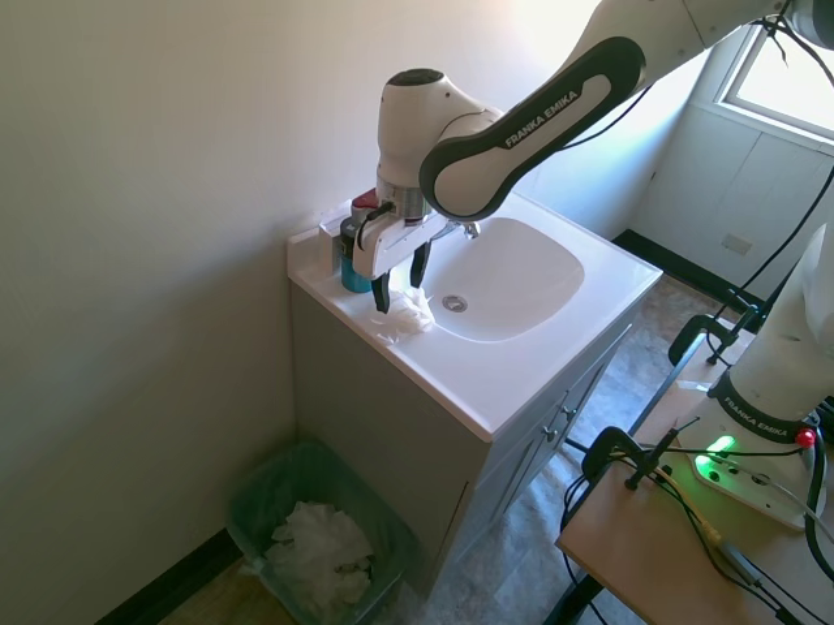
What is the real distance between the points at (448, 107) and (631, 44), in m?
0.212
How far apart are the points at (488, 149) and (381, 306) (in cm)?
34.3
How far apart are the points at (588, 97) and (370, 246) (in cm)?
31.7
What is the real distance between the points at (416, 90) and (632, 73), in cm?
23.6
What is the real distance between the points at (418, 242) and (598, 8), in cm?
37.6
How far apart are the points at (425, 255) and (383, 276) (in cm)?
11.1
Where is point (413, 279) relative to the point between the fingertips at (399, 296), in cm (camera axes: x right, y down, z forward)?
2.4, -2.9, 1.9
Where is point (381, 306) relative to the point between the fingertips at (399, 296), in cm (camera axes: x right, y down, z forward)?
-2.8, 1.8, -3.7
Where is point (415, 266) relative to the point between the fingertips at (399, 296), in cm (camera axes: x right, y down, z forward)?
2.6, -5.0, 0.1
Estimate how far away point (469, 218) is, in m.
0.585
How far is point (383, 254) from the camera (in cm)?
71.0
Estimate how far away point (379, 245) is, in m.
0.690
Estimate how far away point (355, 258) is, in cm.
70.7
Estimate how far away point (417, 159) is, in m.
0.646
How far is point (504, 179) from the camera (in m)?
0.554
